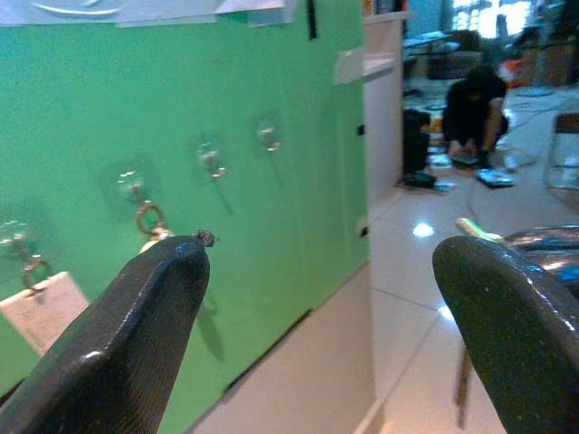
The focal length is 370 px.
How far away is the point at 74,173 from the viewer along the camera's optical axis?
254 millimetres

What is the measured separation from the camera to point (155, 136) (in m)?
0.296

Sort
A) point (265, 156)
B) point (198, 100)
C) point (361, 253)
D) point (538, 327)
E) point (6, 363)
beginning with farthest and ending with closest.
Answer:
point (361, 253) → point (265, 156) → point (198, 100) → point (6, 363) → point (538, 327)

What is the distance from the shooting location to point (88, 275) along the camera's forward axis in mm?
272

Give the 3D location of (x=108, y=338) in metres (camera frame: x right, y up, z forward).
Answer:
(-0.030, -0.020, 0.059)

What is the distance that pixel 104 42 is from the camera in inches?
10.03

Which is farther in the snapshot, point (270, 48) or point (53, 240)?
point (270, 48)

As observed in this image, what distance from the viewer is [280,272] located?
46.7 cm

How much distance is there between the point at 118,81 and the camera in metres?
0.267

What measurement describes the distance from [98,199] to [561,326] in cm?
28.2

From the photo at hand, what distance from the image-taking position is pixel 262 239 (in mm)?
427

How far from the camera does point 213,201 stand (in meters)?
0.355

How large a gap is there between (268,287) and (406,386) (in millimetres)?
720

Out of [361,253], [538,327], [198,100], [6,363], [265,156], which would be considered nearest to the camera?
[538,327]

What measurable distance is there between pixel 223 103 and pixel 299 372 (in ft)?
1.382

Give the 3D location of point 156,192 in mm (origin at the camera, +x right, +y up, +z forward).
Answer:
(-114, 20, 306)

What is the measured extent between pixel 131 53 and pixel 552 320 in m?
0.299

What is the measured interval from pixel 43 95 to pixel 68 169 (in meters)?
0.049

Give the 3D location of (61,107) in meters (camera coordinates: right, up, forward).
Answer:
(-0.153, 0.072, 0.241)

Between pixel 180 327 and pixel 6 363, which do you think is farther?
pixel 6 363

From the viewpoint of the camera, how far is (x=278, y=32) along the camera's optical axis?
0.389 metres

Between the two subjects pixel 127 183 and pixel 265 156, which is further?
pixel 265 156

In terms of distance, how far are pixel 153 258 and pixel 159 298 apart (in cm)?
1.2
